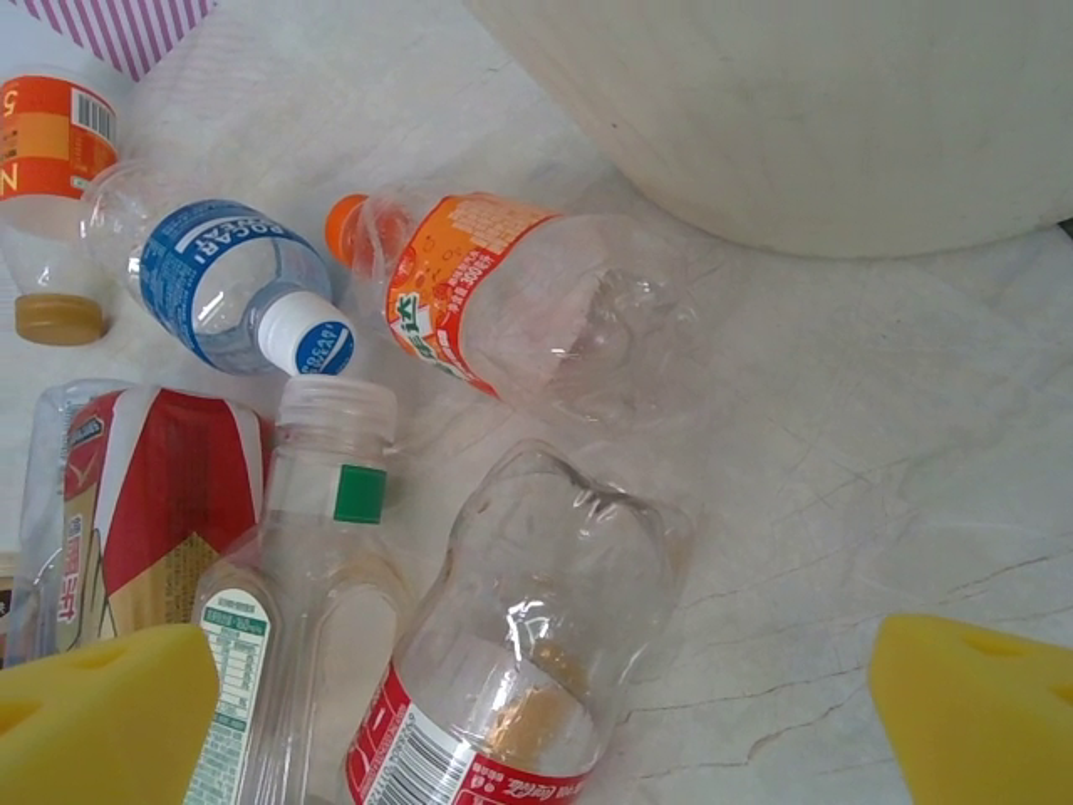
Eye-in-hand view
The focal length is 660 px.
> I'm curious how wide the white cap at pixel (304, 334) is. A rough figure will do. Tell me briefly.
Just about 3 cm.
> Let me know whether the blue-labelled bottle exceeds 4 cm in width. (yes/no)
Yes
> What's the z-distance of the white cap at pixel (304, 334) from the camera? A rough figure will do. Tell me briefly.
Maybe 23 cm.
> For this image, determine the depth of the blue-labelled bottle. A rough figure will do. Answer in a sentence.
The depth is 24 cm.
